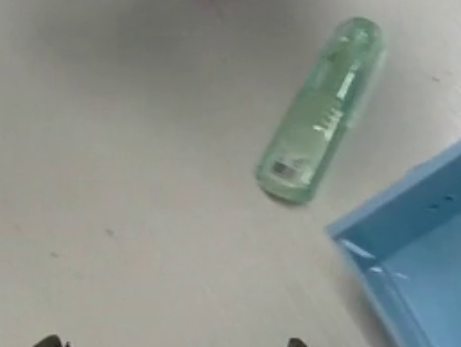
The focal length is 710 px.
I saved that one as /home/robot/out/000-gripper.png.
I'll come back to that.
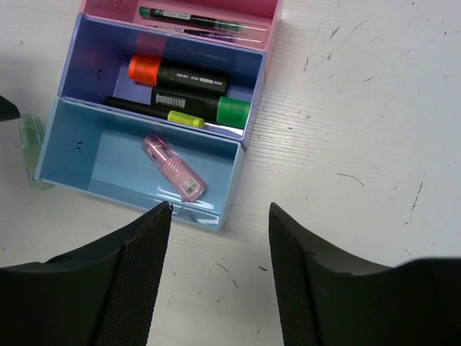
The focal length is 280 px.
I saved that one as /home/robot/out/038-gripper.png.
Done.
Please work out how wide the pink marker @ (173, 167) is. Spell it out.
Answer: twenty-five millimetres
